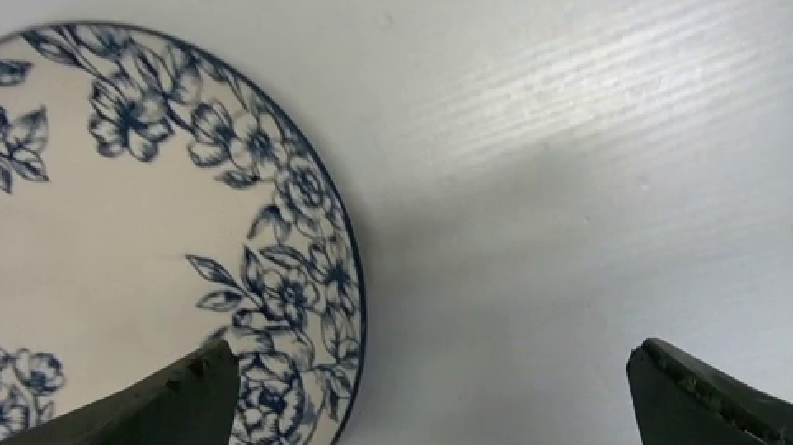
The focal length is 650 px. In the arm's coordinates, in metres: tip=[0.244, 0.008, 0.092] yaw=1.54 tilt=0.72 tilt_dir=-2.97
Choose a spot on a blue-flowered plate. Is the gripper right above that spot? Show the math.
Blue-flowered plate: pixel (119, 206)
Spot straight below the gripper: (480, 273)
Error right in the picture ~ -0.147 m
Error up in the picture ~ 0.025 m
Picture right, in the arm's axes = (cos(yaw), sin(yaw)) = (cos(1.54), sin(1.54)) = (0.031, 1.000)
Picture up, in the arm's axes = (-sin(yaw), cos(yaw)) = (-1.000, 0.031)
Move = error right * picture right + error up * picture up = -0.147 * (0.031, 1.000) + 0.025 * (-1.000, 0.031) = (-0.030, -0.146) m
Target = tip + move = (0.244, 0.008) + (-0.030, -0.146) = (0.214, -0.138) m
Distance to move = sqrt((-0.030)**2 + (-0.146)**2) = 0.149 m
Lined up (within 0.02 m)? 0.149 >= 0.02, so no
